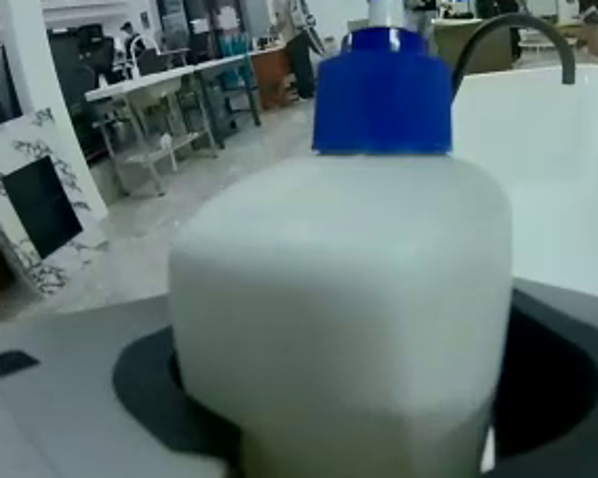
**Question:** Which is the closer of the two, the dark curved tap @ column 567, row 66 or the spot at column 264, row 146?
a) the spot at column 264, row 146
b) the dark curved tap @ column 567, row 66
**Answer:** b

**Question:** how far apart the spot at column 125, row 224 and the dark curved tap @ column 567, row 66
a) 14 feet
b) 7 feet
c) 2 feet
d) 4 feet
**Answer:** b

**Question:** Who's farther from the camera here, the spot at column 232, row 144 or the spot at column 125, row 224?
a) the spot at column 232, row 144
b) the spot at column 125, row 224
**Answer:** a

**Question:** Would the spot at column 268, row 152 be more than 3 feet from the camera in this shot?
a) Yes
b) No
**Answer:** a

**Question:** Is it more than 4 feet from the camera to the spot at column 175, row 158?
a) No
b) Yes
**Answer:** b

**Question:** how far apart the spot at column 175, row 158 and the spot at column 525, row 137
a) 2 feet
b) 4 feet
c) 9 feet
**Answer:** c

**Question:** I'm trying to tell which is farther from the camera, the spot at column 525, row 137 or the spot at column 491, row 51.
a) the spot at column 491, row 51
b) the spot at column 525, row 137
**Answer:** a

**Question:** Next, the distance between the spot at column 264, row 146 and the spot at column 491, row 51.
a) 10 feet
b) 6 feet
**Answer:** b

